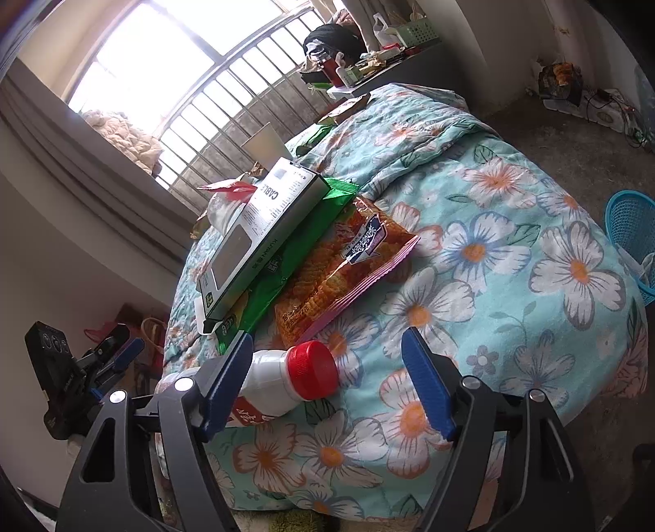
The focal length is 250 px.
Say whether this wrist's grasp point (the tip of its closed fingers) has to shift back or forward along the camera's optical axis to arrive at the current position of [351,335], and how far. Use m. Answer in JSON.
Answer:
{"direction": "forward", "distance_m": 0.057}

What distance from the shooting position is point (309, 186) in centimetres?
23.1

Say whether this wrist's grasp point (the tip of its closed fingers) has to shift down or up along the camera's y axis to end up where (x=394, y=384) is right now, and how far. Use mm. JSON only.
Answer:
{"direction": "down", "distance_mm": 36}

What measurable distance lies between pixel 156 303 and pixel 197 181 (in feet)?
4.891

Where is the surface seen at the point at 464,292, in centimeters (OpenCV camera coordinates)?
(9.1, 1.4, 14.6)

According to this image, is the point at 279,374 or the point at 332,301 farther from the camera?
the point at 332,301

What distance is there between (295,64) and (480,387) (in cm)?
244.7

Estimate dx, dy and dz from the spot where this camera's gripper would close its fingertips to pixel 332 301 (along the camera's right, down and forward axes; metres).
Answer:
(0.005, -0.012, 0.071)

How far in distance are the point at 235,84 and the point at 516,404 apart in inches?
96.88

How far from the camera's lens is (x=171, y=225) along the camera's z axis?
1.250 metres

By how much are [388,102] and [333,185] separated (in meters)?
0.214

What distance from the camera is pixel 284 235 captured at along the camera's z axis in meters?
0.247

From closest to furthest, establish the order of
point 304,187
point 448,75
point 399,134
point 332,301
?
1. point 332,301
2. point 304,187
3. point 399,134
4. point 448,75

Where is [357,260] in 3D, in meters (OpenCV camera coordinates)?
(0.026, -0.009, 0.199)

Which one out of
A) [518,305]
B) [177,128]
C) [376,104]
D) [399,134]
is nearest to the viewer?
[518,305]

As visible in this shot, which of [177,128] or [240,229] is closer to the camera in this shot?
[240,229]

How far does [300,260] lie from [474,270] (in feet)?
0.512

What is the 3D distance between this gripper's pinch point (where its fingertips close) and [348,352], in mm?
59

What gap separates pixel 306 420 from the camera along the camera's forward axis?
16.5 cm

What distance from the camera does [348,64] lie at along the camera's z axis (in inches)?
42.05

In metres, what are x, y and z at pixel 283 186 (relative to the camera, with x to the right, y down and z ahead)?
(-0.043, -0.088, 0.250)

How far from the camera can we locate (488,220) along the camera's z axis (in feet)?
0.519

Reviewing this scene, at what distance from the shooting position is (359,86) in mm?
816

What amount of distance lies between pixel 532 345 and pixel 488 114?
1.316 metres

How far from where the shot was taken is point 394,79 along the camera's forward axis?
80.0 cm

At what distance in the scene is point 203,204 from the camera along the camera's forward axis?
2371 mm

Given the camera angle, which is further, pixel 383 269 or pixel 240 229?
pixel 240 229
